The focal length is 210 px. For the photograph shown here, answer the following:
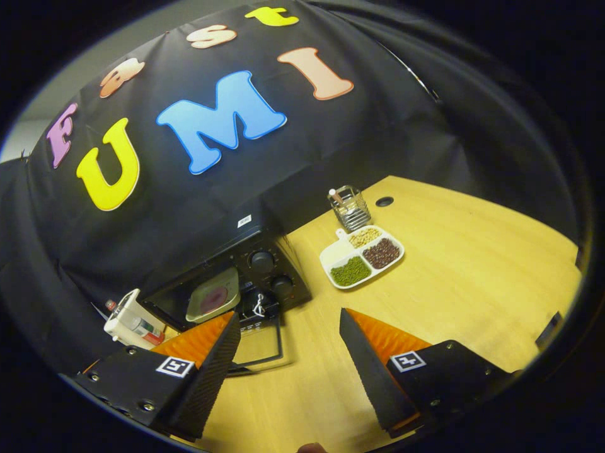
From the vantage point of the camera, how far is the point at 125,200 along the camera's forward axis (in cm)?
46.5

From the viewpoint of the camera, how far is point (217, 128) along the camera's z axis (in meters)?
0.453

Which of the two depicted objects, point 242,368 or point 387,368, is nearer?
point 387,368

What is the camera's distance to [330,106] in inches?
19.35

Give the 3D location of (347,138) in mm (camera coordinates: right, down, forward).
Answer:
(138, -295, 538)

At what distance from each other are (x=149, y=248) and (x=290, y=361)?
0.629 m

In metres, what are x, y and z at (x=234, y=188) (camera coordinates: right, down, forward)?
(-0.191, -0.123, 0.534)

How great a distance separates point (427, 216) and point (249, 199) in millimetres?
472

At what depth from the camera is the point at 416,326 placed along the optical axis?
0.224 meters

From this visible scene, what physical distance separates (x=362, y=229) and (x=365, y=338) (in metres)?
0.387

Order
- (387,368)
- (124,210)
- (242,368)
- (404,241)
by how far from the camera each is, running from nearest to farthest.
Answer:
(387,368), (242,368), (404,241), (124,210)

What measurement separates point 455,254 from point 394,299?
14.9 cm

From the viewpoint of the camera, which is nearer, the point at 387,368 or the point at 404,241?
the point at 387,368

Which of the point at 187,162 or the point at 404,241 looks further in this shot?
the point at 187,162

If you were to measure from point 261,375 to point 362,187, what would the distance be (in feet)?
2.025

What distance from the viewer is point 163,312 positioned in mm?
322

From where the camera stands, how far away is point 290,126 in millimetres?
496

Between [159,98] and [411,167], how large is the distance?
2.849 feet

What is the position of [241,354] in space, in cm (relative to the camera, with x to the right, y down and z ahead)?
(-9.5, 23.9, 25.7)

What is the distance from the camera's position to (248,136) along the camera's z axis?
48.4cm

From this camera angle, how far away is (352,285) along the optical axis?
1.104 ft

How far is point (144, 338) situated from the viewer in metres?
0.340

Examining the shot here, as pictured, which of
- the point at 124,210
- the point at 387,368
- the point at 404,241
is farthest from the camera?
the point at 124,210
